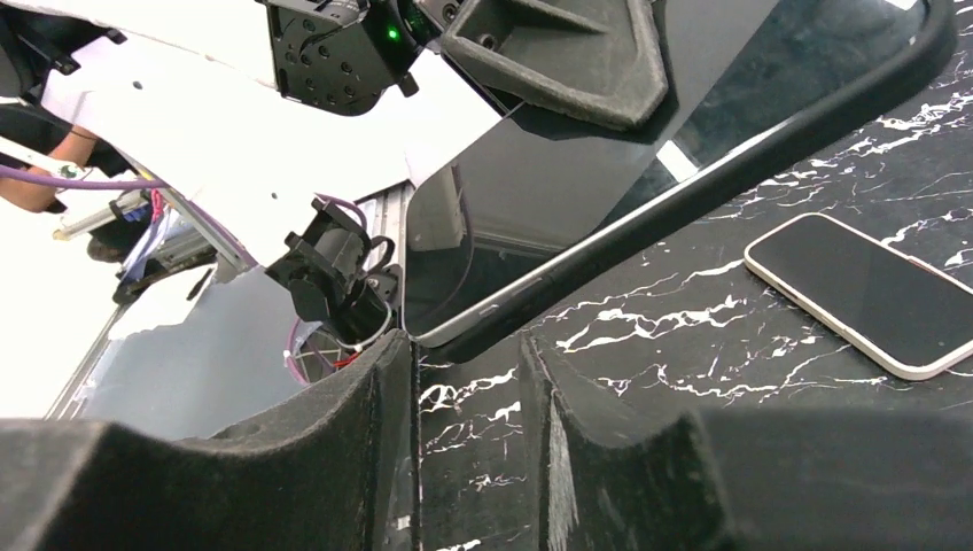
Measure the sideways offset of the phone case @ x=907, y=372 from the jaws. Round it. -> About 26 cm right.
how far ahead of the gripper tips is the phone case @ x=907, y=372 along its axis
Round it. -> Approx. 6 cm.
